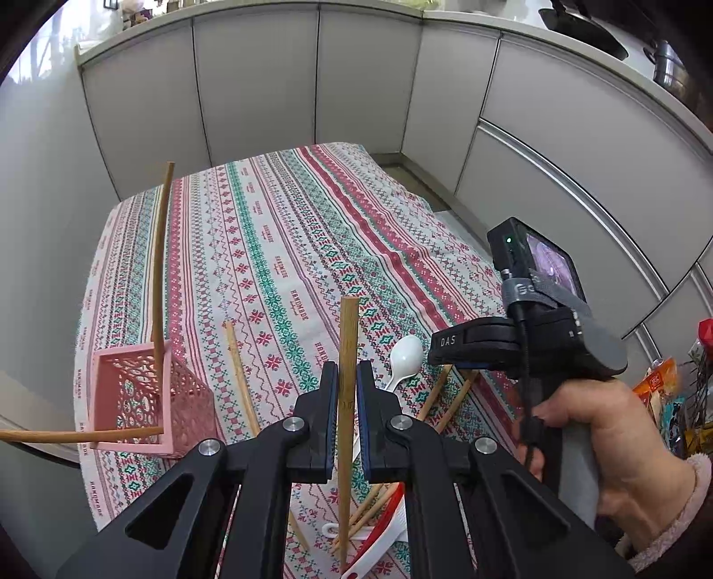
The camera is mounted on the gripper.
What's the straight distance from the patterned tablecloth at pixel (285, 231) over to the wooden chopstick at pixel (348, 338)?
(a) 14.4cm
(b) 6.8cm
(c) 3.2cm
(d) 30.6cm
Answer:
(d) 30.6cm
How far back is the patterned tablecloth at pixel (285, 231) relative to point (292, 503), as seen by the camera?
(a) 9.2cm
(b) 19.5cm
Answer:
(b) 19.5cm
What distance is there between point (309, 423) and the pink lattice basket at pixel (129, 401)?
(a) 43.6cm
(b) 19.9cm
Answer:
(b) 19.9cm
